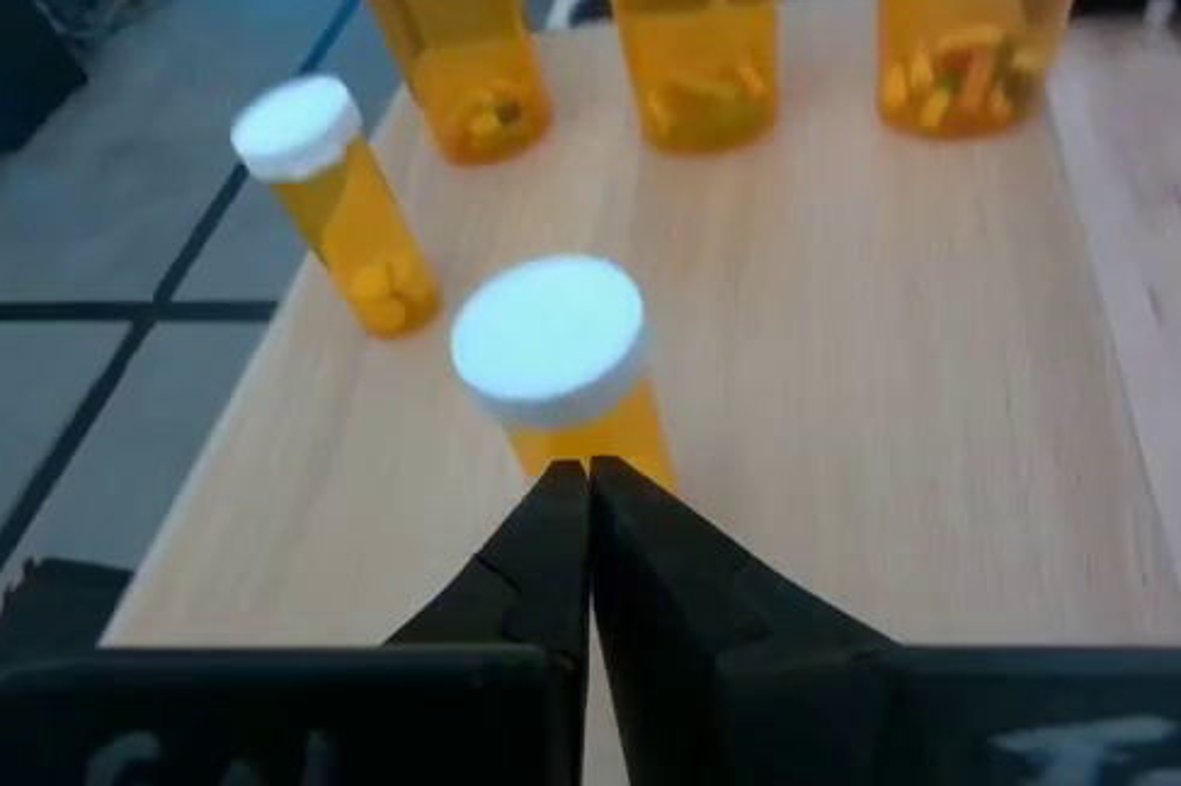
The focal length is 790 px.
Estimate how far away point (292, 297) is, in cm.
22.7
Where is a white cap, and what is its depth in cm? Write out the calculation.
Pixel: (546, 345)
Opposite edges: (452, 342), (646, 342)
Span in the image = 646 − 452 = 194 px
Real span ≈ 2.8 cm
Depth = focal length × real span ÷ span in the image = 790 × 2.8 ÷ 194 = 11.4 cm
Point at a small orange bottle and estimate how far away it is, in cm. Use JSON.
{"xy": [299, 144], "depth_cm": 16.1}
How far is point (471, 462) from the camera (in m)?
0.17
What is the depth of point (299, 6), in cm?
290.9
